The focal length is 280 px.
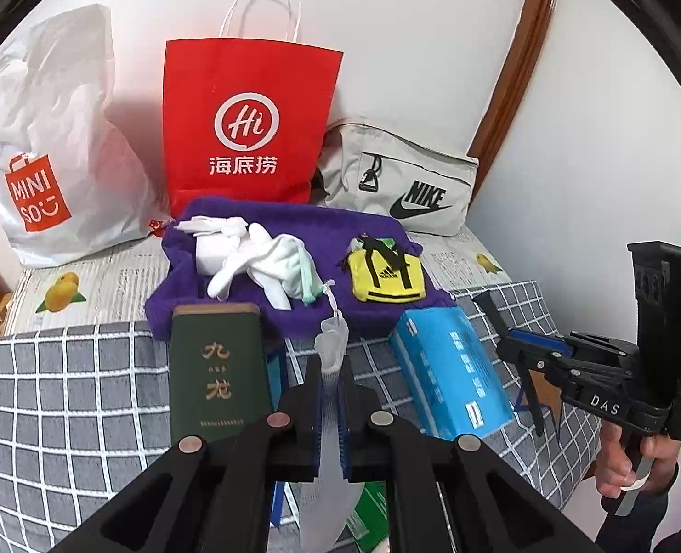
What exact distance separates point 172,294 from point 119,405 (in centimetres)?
12.5

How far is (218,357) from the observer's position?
19.5 cm

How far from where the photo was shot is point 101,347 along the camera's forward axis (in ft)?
0.656

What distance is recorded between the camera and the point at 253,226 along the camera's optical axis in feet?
1.071

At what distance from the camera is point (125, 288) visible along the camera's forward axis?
10.71 inches

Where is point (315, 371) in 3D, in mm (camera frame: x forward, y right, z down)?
(104, -9, 37)

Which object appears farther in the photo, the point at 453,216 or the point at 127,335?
the point at 453,216

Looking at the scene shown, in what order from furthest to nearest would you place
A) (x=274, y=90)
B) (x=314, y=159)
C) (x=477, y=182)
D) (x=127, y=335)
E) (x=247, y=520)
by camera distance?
1. (x=477, y=182)
2. (x=314, y=159)
3. (x=274, y=90)
4. (x=127, y=335)
5. (x=247, y=520)

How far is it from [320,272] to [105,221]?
295mm

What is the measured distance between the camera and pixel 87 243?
0.824ft

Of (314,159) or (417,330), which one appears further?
(314,159)

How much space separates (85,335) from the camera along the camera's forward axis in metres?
0.196

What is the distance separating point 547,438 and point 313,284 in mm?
389

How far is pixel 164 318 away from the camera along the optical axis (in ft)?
0.696

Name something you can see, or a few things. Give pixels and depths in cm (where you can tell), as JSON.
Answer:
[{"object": "dark green box", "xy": [217, 368], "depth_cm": 18.8}, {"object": "crinkled white plastic bag", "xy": [56, 157]}, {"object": "stiff red paper bag", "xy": [249, 125], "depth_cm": 32.0}]

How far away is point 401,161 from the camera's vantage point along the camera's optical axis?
447 millimetres

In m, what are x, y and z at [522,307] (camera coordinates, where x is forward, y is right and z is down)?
(0.458, 0.348, 0.053)

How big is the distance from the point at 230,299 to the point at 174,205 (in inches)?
7.86
